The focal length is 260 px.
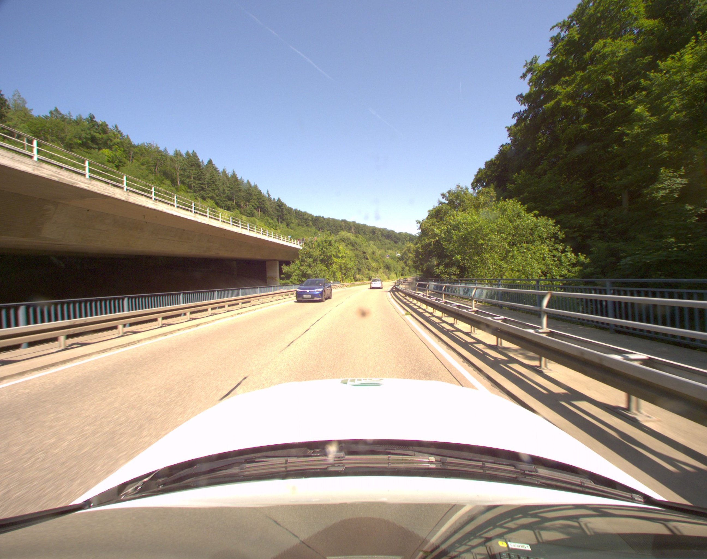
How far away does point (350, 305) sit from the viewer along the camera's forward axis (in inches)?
576

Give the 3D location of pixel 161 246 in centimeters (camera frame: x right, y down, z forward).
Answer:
(-1976, -315, 2647)

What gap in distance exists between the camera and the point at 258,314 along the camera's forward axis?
37.7 ft

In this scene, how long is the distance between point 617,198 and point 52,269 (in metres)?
88.2

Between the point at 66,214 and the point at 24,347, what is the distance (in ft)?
57.5

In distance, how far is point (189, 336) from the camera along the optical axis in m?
7.10

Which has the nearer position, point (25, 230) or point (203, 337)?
point (203, 337)

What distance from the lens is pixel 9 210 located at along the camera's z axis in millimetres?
14575

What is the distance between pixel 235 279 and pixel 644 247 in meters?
54.8

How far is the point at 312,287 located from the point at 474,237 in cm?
1071

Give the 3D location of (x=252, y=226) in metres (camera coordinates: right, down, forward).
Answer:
(-15.07, -7.15, 37.69)

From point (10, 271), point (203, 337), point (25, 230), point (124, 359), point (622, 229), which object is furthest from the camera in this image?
point (10, 271)

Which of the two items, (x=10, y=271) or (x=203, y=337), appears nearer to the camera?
(x=203, y=337)

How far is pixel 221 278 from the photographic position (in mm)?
49292

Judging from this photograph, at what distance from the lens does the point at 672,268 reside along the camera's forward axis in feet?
23.8

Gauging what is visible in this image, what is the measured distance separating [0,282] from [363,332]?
6020 cm

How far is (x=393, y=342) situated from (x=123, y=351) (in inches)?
232

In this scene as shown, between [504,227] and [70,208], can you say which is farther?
[70,208]

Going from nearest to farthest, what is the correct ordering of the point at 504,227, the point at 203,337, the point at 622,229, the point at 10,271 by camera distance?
the point at 203,337 < the point at 504,227 < the point at 622,229 < the point at 10,271

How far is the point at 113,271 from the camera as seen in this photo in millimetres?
43205

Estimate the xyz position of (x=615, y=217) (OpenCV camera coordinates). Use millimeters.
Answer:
(27354, -6318, 28182)

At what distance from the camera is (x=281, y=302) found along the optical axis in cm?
1685

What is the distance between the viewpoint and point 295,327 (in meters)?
8.29
